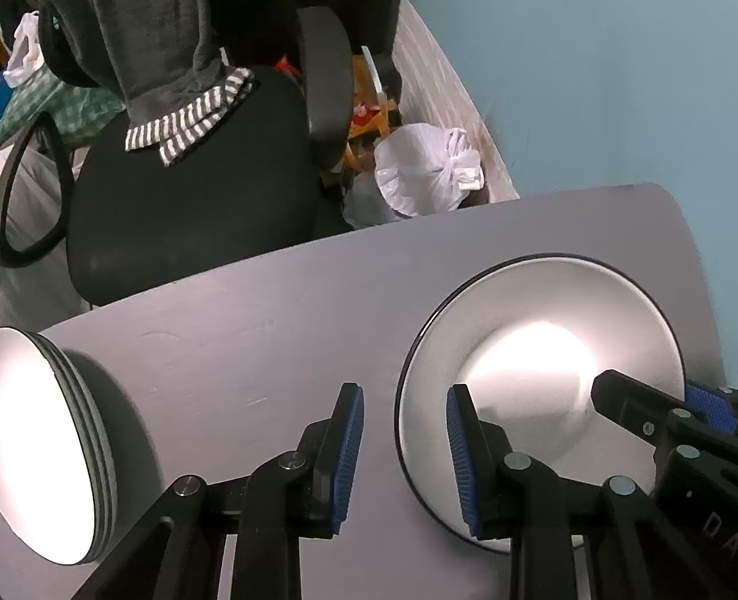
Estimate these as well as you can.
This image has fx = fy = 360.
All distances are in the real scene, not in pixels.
range the spot at column 170, row 191 to the spot at column 374, row 318:
43cm
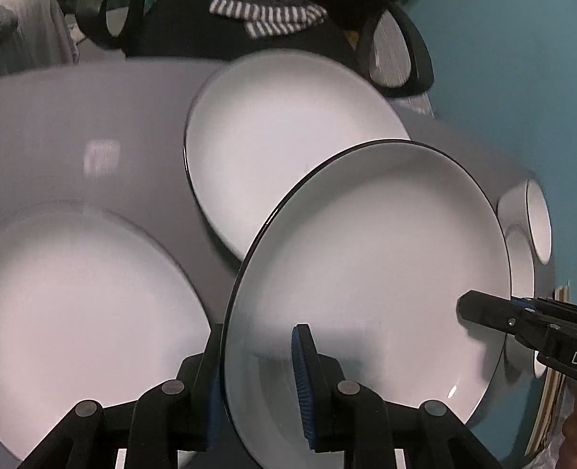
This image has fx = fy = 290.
range the spot at column 260, row 385 to the spot at column 316, row 288:
5cm
